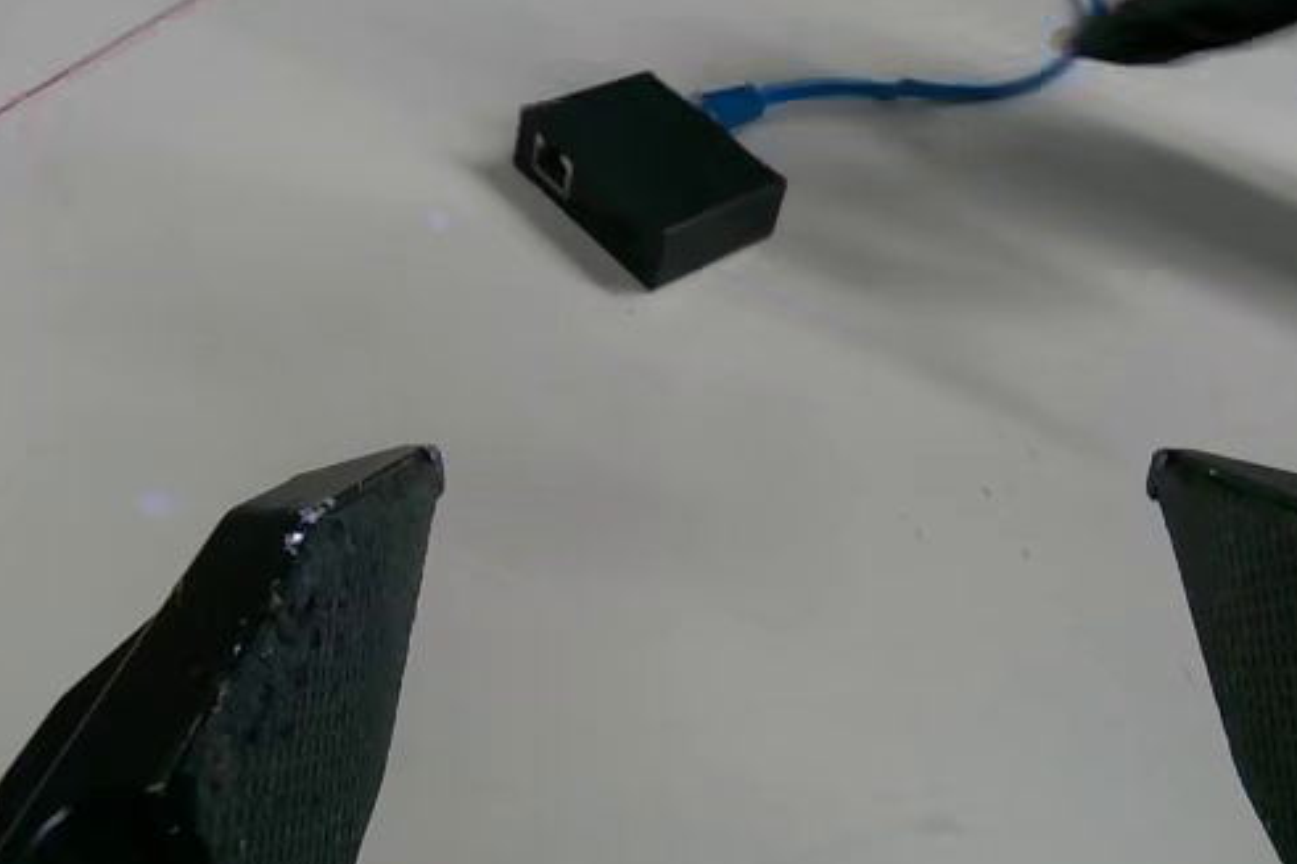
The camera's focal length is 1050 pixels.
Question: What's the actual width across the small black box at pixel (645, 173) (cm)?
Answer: About 5.9 cm.

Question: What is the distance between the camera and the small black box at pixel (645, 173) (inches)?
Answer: About 9.9 in.

